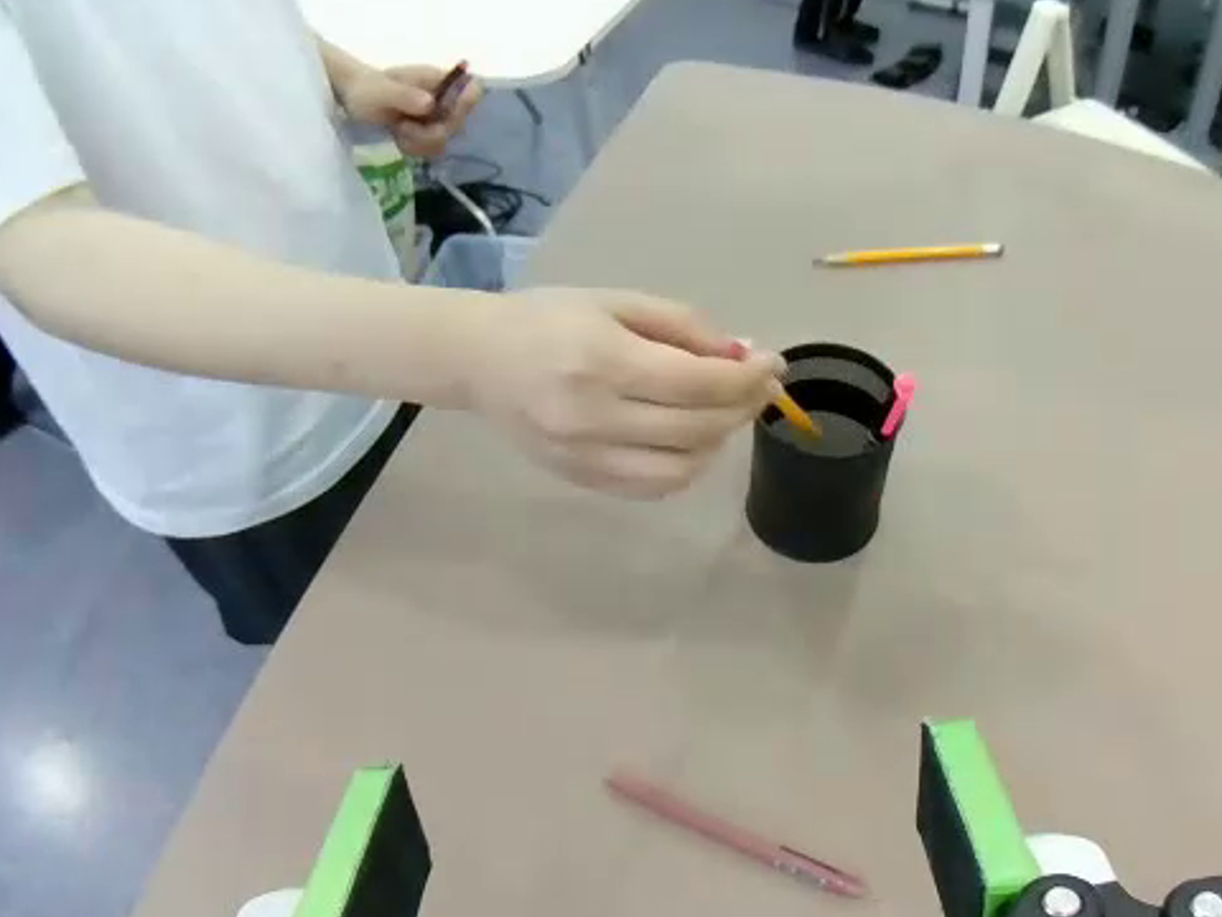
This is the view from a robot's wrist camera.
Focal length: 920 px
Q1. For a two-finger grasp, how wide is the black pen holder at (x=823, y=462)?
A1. About 2.9 in.

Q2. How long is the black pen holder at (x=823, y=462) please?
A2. It comes to about 5.0 in.

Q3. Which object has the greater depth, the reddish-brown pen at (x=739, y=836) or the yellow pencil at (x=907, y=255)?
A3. Farther: the yellow pencil

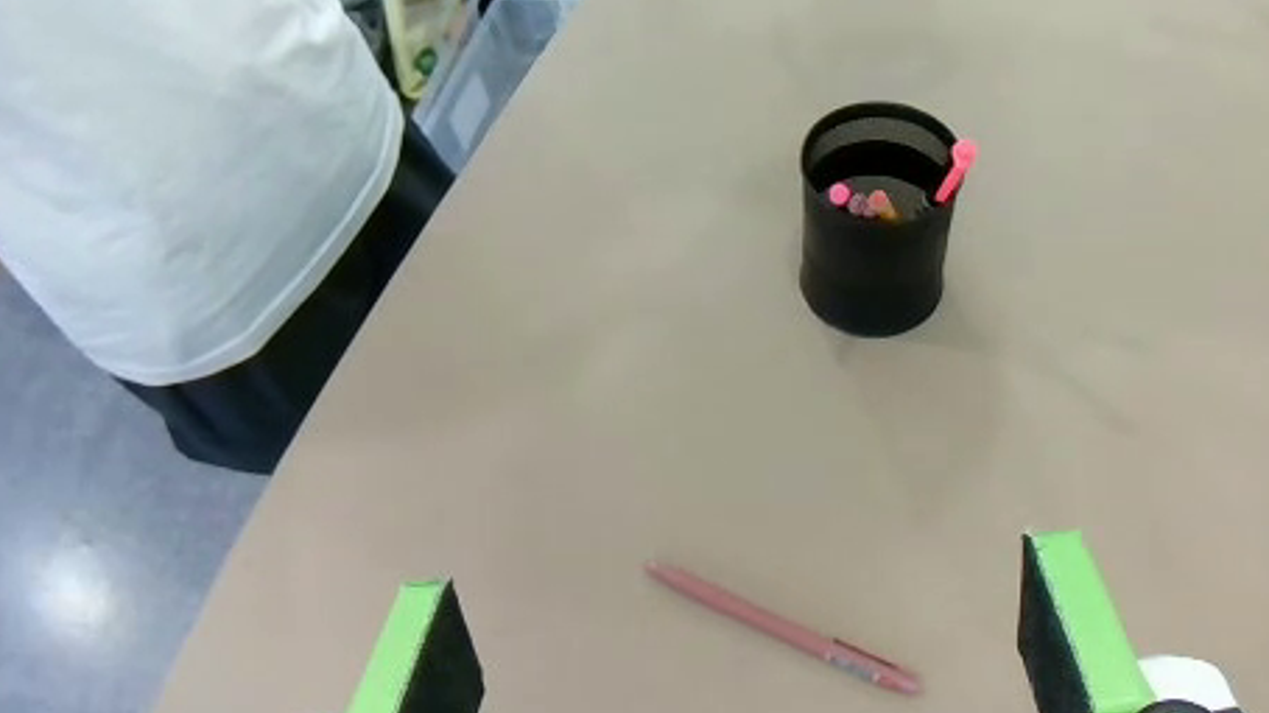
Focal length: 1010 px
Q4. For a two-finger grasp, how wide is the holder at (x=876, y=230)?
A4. About 2.9 in.

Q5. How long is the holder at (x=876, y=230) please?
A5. It comes to about 4.9 in.

